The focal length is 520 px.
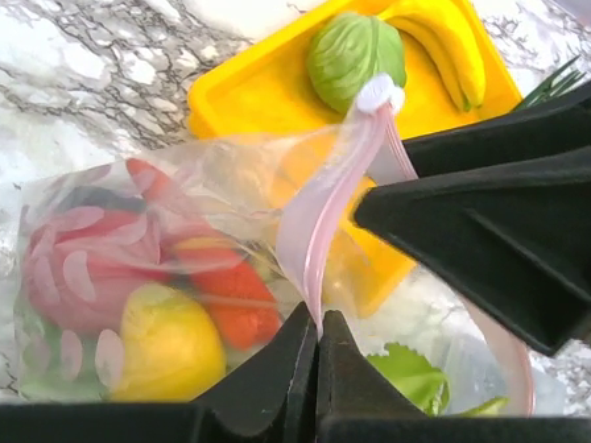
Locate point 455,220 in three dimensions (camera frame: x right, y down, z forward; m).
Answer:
(0.051, 0.000, 0.160)

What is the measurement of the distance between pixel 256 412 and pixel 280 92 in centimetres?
47.4

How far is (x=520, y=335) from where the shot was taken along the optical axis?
0.16m

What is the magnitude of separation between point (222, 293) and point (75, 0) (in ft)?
1.00

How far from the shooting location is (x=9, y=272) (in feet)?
1.26

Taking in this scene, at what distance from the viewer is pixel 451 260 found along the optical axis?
16.5 cm

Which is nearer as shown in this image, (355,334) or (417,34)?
(355,334)

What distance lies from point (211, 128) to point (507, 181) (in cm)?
30.4

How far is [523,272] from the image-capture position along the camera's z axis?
0.16m

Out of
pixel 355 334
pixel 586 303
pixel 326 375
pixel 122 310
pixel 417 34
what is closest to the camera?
pixel 326 375

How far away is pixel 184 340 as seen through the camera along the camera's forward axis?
262mm

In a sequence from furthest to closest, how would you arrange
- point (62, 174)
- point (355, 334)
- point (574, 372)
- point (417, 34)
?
point (574, 372) > point (417, 34) > point (355, 334) > point (62, 174)

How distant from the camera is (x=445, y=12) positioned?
0.57 meters

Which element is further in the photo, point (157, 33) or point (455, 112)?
point (455, 112)

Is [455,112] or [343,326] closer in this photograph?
[343,326]

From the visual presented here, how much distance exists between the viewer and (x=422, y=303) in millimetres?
571

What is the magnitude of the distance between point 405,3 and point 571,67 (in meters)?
0.41

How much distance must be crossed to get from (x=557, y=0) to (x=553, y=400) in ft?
2.04

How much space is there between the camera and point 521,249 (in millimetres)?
151

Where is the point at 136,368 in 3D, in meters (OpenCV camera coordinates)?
(-0.078, 0.073, 0.257)

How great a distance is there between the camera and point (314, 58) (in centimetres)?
49.5

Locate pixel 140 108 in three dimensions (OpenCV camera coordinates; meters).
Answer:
(-0.130, -0.094, 0.454)

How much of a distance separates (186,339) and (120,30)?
1.005 ft
